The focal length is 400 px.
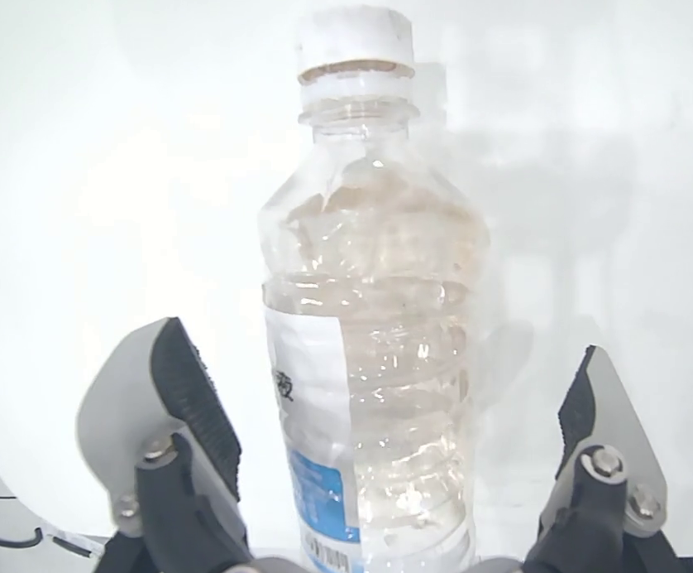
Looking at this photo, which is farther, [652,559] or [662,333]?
[662,333]

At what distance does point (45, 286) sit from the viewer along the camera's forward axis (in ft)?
0.649

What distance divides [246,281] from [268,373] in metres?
0.042

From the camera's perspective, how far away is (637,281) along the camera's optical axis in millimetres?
133

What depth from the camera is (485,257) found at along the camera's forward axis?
14.5 cm

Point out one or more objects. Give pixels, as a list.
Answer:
- clear plastic water bottle (372,321)

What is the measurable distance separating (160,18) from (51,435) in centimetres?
21.9

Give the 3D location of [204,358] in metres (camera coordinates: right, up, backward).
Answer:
(-0.065, -0.033, -0.186)

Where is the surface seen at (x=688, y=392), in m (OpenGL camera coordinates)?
(0.136, -0.041, -0.137)

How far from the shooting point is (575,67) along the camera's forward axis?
0.405 ft

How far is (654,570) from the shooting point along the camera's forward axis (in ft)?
0.194

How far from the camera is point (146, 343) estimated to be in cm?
10.3

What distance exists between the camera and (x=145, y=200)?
172mm

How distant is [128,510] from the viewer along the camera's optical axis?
77mm

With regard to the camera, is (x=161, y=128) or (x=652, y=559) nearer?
(x=652, y=559)

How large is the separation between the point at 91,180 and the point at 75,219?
2.1cm

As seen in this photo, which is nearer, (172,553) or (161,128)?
(172,553)

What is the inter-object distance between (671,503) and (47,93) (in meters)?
0.316
